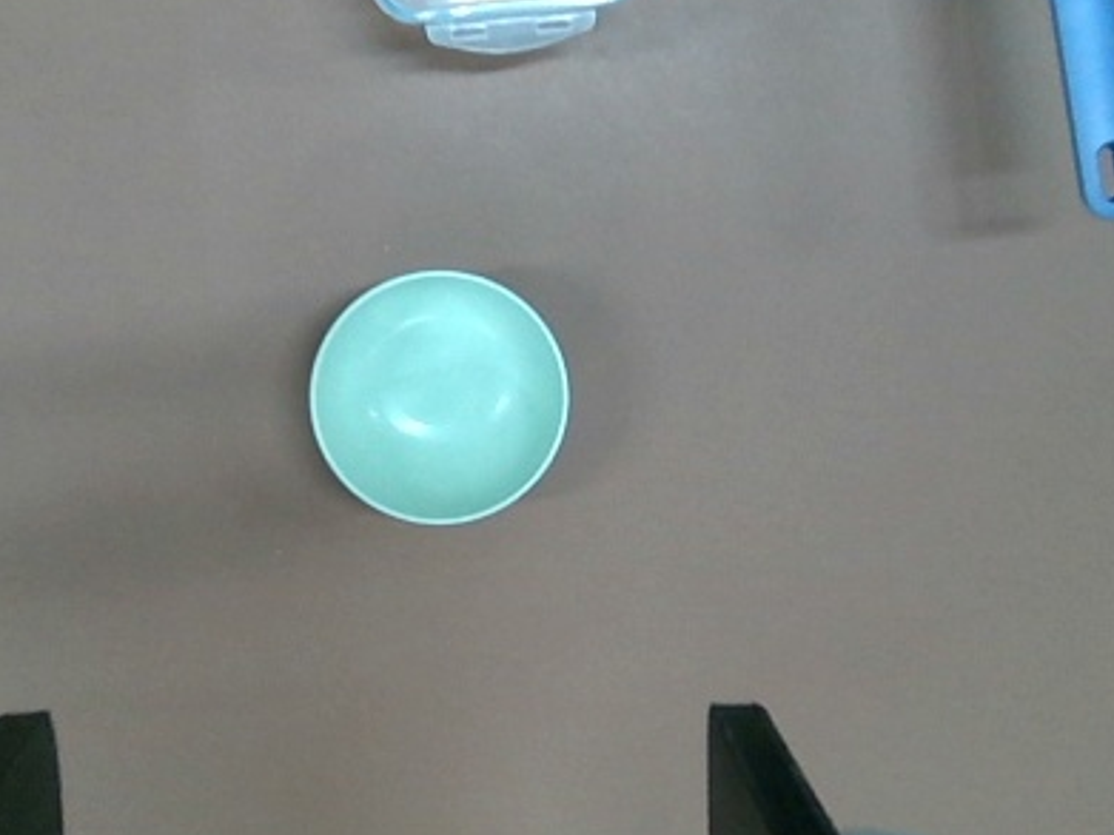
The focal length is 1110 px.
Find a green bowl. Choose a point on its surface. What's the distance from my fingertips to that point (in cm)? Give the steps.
Where the fingertips would meet: at (384, 728), depth ≈ 16.4 cm
Green bowl: at (440, 386), depth ≈ 60.8 cm
Ahead = object depth - fingertip depth = 60.8 - 16.4 = 44.4 cm
Right of the fingertips ≈ 0.1 cm
Down from the fingertips ≈ -2.7 cm
Total distance = √(ahead² + right² + down²) = √(44.4² + 0.1² + (-2.7)²) = 44.5 cm
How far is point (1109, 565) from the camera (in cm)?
62.7
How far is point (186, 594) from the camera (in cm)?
62.8
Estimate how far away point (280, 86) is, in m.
0.592
